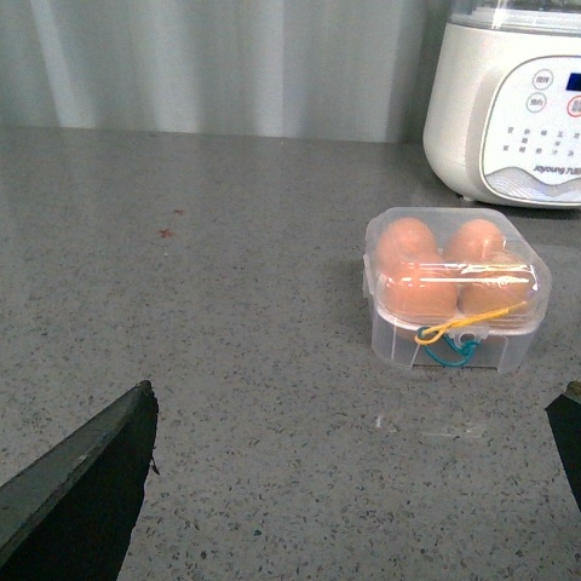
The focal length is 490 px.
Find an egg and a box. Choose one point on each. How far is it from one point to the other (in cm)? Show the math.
Egg: at (478, 239), depth ~ 30.6 cm
Box: at (458, 287), depth ~ 26.7 cm
Difference across the image ~ 4.0 cm
Depth difference = 30.6 - 26.7 = 3.9 cm
Straight-line distance = sqrt(difference across the image**2 + depth difference**2) = sqrt(4.0**2 + 3.9**2) = 5.6 cm
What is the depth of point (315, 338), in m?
0.310
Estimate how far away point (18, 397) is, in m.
0.251
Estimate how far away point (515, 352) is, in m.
0.282
